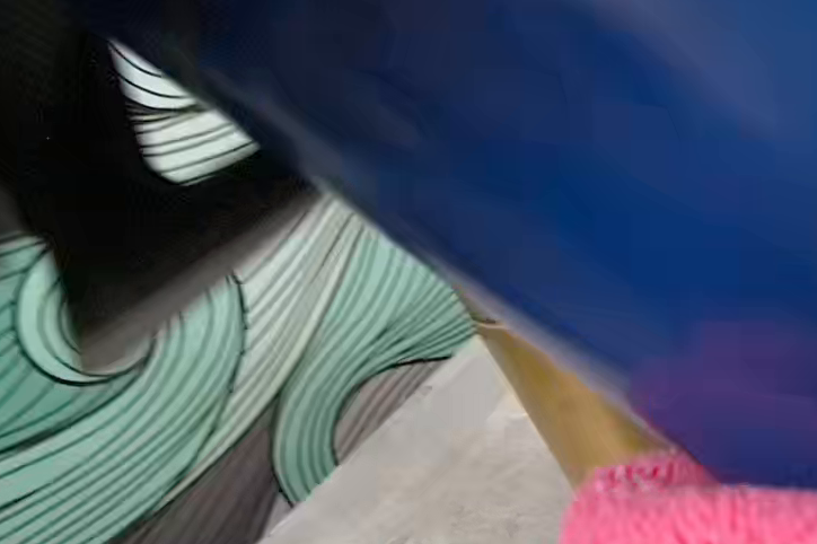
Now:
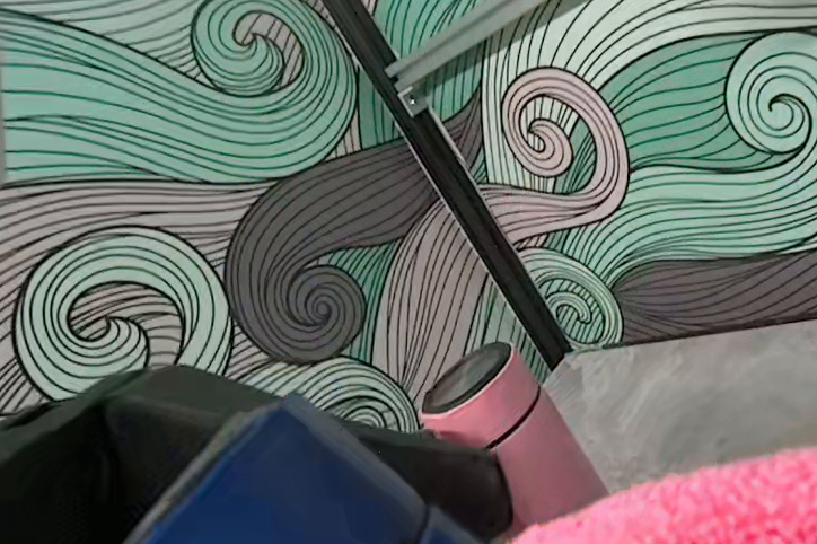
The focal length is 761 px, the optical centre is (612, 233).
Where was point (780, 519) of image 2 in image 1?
moved
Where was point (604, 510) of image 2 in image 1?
moved
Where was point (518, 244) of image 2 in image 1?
hidden
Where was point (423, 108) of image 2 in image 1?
out of view
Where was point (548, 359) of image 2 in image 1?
hidden
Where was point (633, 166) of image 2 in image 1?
out of view
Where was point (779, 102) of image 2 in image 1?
out of view
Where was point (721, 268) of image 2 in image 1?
out of view
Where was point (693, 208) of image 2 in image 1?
out of view
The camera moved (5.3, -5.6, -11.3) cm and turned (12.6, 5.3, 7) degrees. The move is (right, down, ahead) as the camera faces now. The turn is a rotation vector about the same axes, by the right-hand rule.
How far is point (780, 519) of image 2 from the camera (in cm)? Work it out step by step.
Same point in image 1: it moved, so can't triangulate
Estimated depth ≈ 7.3 cm
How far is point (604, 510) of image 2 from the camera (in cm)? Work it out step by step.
Same point in image 1: it moved, so can't triangulate
Estimated depth ≈ 8.1 cm
